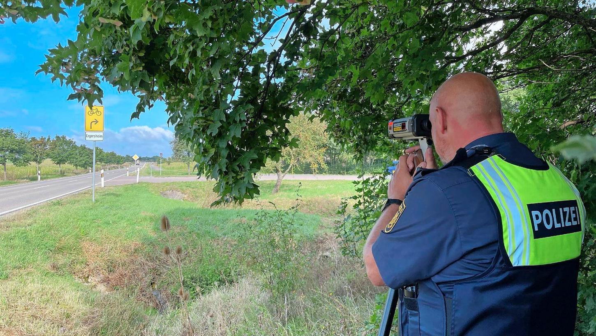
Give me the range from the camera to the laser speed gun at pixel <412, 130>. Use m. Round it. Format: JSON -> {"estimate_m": 1.6}
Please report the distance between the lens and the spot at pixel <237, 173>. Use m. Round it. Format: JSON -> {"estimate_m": 2.0}
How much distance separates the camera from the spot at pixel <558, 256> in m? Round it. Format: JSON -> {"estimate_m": 1.2}
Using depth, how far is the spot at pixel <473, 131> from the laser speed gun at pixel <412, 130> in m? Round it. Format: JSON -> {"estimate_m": 0.3}
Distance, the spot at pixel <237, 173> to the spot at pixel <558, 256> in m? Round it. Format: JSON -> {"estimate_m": 1.4}
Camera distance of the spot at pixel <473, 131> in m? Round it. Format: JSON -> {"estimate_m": 1.3}
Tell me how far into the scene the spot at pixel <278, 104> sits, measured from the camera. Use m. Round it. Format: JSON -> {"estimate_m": 2.3}
